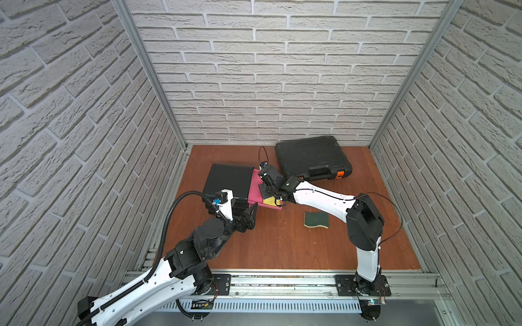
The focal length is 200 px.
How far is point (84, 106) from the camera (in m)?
0.58
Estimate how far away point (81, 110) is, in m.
0.57
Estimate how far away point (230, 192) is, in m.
0.60
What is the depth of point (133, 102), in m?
0.80
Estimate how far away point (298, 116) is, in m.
1.12
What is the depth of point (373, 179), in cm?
107.8
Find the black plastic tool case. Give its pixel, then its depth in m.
(317, 157), 1.076 m
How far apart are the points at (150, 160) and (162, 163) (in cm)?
10.3
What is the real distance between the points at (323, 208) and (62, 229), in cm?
71.0
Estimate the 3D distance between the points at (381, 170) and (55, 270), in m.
1.42
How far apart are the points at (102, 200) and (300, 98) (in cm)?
93.6
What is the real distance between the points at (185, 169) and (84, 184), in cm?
53.6
